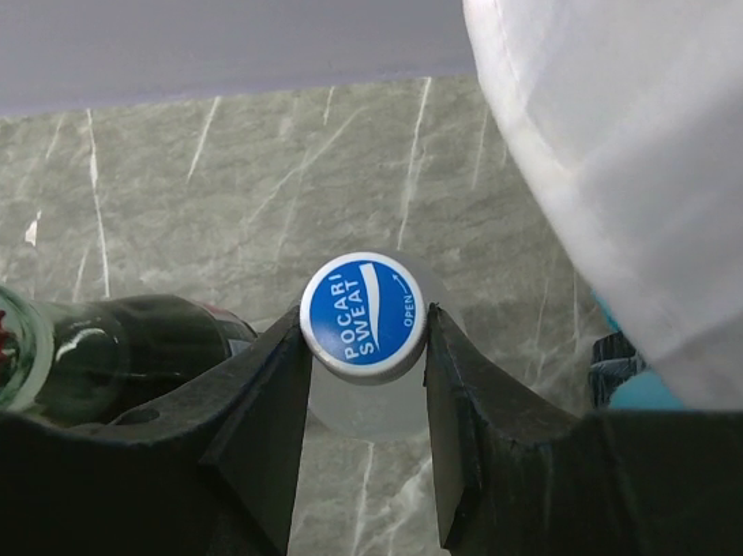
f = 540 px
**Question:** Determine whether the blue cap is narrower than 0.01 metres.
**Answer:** no

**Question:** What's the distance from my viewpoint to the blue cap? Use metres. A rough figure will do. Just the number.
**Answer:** 0.12

